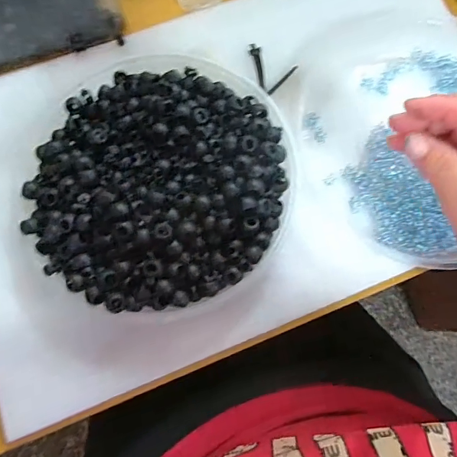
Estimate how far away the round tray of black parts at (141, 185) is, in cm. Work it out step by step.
Endpoints: (22, 187), (292, 187)
True size ≈ 22.8 cm
Size in the image = 292 - 22 = 270 px
Focal length ≈ 410 px
Distance from the camera = focal length * true size / size in the image = 410 * 22.8 / 270 = 34.6 cm
